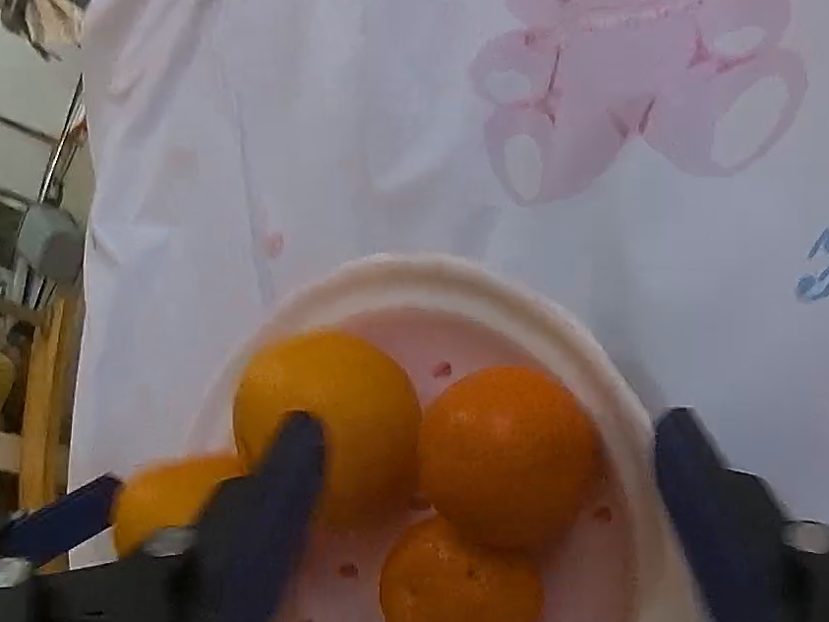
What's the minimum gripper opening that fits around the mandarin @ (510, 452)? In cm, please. 4.5
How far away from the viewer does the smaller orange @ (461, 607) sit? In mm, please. 131
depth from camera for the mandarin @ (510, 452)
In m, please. 0.133
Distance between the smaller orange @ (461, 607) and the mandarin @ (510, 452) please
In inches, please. 1.7
